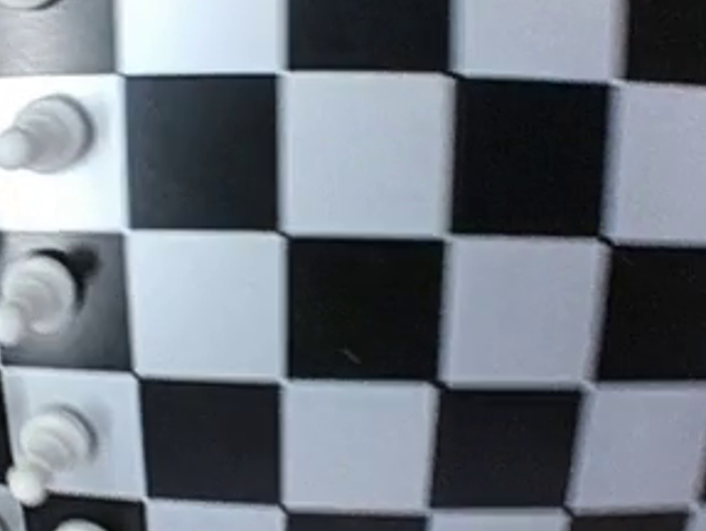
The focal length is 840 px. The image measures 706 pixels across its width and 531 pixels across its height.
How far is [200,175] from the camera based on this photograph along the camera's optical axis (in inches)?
6.36

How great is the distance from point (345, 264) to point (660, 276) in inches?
2.56

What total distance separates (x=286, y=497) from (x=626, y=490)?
0.077m

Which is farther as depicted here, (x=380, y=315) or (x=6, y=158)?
(x=380, y=315)

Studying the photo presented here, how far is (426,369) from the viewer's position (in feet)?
0.566

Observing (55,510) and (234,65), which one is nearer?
(234,65)

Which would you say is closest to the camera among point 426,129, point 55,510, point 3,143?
point 3,143

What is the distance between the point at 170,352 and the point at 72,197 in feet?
0.125

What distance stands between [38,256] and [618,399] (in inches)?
4.96

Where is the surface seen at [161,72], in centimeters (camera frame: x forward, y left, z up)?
(15.6, 3.6, 3.7)

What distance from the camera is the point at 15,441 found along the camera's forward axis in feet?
0.588

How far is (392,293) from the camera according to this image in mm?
168

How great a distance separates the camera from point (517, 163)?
160 mm

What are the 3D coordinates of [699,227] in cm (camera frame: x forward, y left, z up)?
(16.4, -7.1, 0.8)

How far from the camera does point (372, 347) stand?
0.562 feet

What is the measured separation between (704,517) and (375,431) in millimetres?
83

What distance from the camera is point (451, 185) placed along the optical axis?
0.162 m

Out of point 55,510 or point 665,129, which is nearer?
point 665,129

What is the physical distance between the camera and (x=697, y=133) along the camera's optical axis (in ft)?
0.520

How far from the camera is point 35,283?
160mm

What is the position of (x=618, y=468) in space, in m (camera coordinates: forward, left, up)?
(0.179, -0.060, -0.045)

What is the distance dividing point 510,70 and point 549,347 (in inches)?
2.24

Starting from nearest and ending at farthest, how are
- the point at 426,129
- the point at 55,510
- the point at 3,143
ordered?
1. the point at 3,143
2. the point at 426,129
3. the point at 55,510
